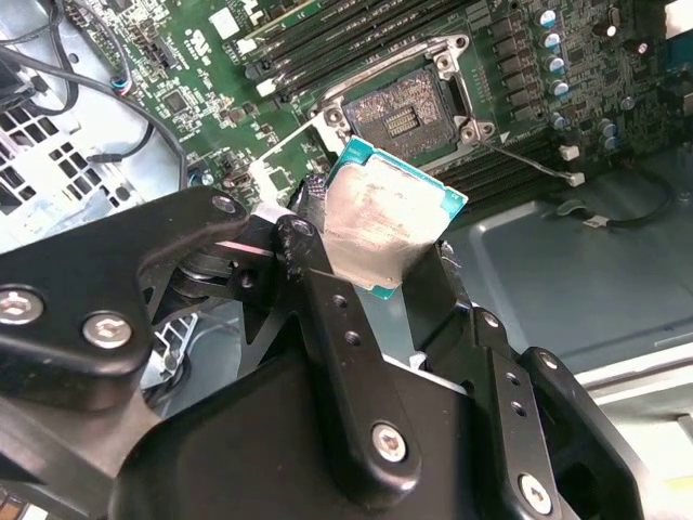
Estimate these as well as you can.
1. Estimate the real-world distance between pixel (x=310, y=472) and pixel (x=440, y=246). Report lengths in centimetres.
I get 10.3 cm.
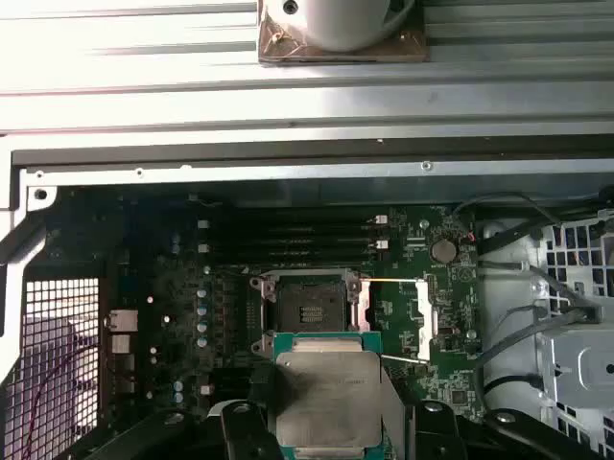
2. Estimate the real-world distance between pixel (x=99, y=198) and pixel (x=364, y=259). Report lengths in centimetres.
I get 20.4 cm.
